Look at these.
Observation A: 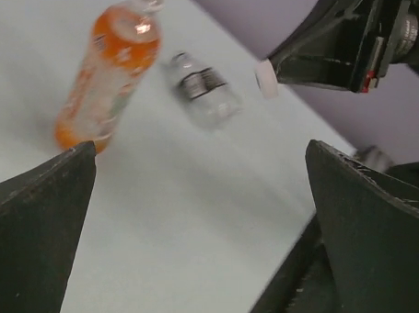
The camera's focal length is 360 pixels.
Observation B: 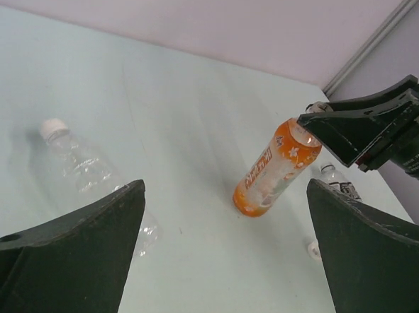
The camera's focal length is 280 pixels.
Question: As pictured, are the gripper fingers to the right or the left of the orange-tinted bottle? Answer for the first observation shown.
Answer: right

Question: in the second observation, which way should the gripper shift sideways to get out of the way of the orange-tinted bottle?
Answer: left

